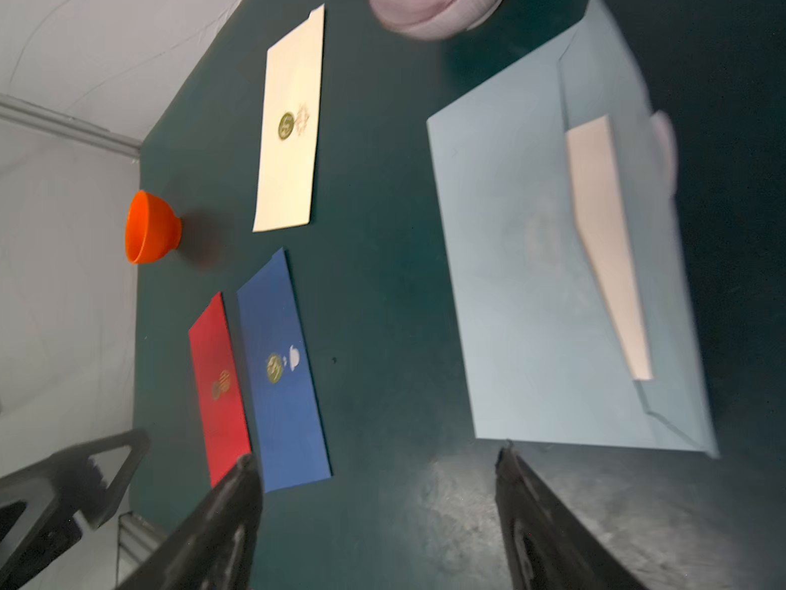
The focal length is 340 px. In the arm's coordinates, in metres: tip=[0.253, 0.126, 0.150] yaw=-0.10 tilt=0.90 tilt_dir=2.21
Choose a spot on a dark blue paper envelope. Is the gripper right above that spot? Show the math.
Dark blue paper envelope: pixel (294, 457)
Spot straight below the gripper: (526, 406)
Gap right in the image ≈ -0.221 m
Gap up in the image ≈ -0.071 m
Image right, in the arm's axes = (cos(yaw), sin(yaw)) = (cos(-0.10), sin(-0.10)) = (0.995, -0.100)
Image up, in the arm's axes = (-sin(yaw), cos(yaw)) = (0.100, 0.995)
Move = gap right * image right + gap up * image up = -0.221 * (0.995, -0.100) + (-0.071) * (0.100, 0.995) = (-0.227, -0.049) m
Target = tip + move = (0.253, 0.126) + (-0.227, -0.049) = (0.026, 0.077) m
Distance to move = sqrt((-0.227)^2 + (-0.049)^2) = 0.232 m
Lined up (within 0.02 m)? 0.232 >= 0.02, so no
